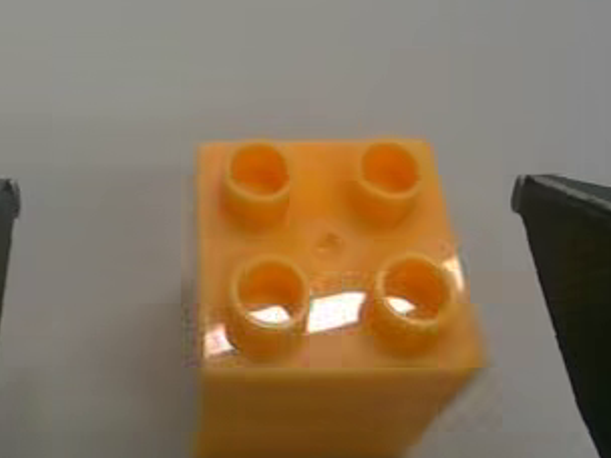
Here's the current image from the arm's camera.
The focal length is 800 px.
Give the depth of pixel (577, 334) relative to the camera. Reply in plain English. Maybe 0.093 m.
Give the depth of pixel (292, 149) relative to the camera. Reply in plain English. Maybe 0.099 m.
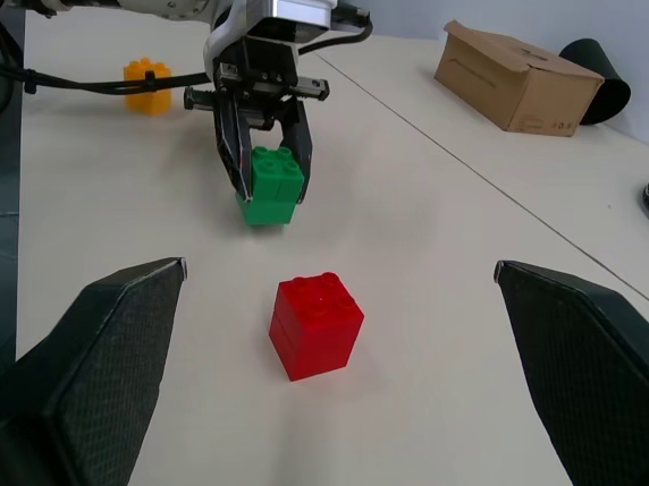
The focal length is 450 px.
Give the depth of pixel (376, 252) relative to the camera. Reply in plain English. Maybe 0.299 m.
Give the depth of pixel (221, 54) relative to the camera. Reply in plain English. Maybe 0.274 m.
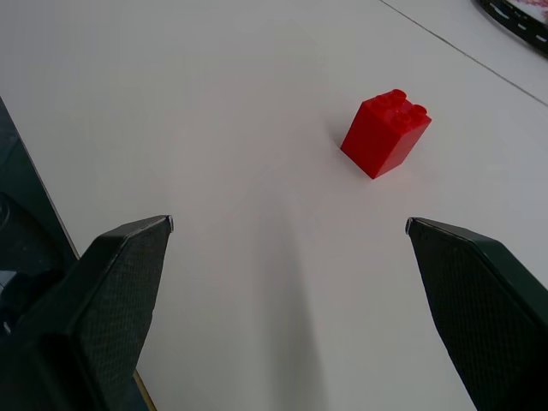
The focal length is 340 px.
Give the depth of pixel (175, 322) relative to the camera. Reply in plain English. Maybe 0.132 m.
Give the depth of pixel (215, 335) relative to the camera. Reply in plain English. Maybe 0.133 m.
